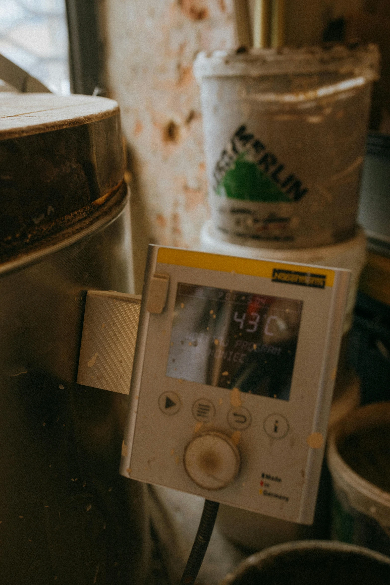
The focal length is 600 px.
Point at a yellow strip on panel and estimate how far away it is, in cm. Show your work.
Position in the image: (248, 266)
Endpoints: (159, 254), (332, 278)
Apparent span = √((332 - 159)² + (278 - 254)²) = 175 px
Physical span ≈ 12.7 cm
Depth = focal length · physical span / apparent span = 600 · 12.7 / 175 = 43.5 cm
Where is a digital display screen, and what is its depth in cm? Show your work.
Position in the image: (234, 340)
Endpoints: (173, 326), (295, 354)
Apparent span = √((295 - 173)² + (354 - 326)²) = 125 px
Physical span ≈ 9.1 cm
Depth = focal length · physical span / apparent span = 600 · 9.1 / 125 = 43.7 cm
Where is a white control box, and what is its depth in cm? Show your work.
Position in the image: (235, 379)
Endpoints: (230, 503), (240, 260)
Apparent span = √((240 - 230)² + (503 - 260)²) = 243 px
Physical span ≈ 17.8 cm
Depth = focal length · physical span / apparent span = 600 · 17.8 / 243 = 44.0 cm
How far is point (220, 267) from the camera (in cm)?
44.2
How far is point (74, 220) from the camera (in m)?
0.44
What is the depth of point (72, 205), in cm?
43.4
